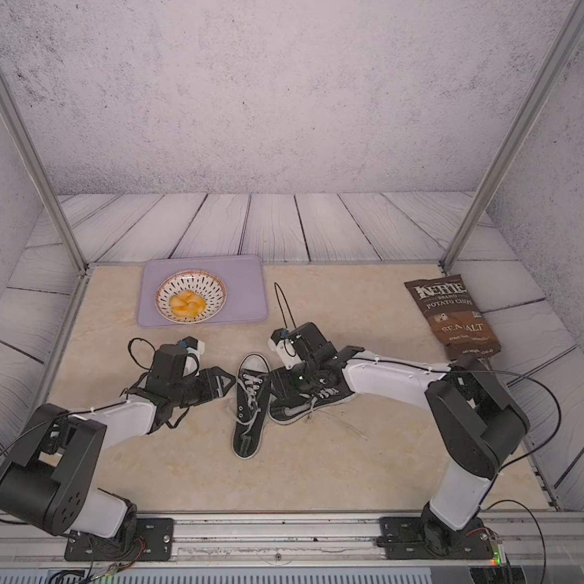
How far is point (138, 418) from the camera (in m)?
0.62
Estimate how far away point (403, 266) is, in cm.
124.1
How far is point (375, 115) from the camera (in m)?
0.92
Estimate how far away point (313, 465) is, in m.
0.84
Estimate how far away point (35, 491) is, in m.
0.44
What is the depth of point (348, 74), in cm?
85.0
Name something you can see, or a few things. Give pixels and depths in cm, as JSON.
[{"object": "aluminium front rail", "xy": [567, 548], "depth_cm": 73.0}, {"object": "brown potato chips bag", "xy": [466, 336], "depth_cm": 102.1}, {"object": "patterned ceramic bowl", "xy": [185, 296], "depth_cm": 110.6}, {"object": "yellow bread roll", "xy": [185, 304], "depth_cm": 108.2}, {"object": "lavender tray", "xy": [212, 288], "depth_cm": 115.2}]
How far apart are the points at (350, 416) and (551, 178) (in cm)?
69.0
